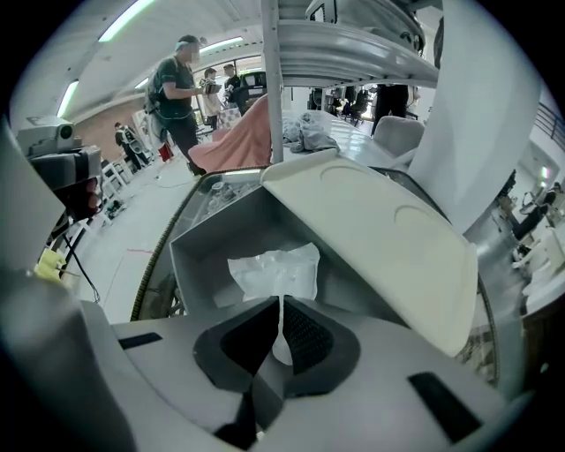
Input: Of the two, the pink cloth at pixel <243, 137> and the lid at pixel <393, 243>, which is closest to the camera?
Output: the lid
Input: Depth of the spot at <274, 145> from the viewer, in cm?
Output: 35.2 cm
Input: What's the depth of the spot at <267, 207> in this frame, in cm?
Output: 18.4 cm
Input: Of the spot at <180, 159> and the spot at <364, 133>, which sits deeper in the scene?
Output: the spot at <180, 159>
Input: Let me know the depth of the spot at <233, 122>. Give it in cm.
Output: 166.9 cm
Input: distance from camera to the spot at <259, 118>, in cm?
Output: 71.0 cm
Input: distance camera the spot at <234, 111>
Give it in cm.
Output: 154.6 cm
